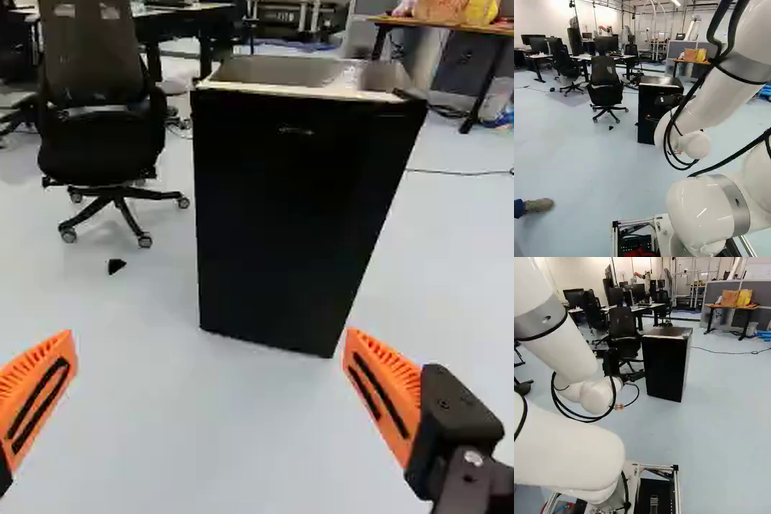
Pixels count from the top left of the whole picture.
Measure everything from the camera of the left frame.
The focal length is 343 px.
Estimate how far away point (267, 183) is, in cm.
79.0
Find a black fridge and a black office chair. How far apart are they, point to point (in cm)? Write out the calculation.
Black fridge: pixel (288, 226), depth ≈ 84.6 cm
Black office chair: pixel (91, 107), depth ≈ 144.7 cm
Difference across the image ≈ 90.2 cm
Depth difference = 144.7 − 84.6 = 60.1 cm
Straight-line distance = √(difference across the image² + depth difference²) = √(90.2² + 60.1²) = 108.4 cm
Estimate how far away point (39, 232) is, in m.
1.672
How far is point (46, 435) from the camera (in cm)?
93.9
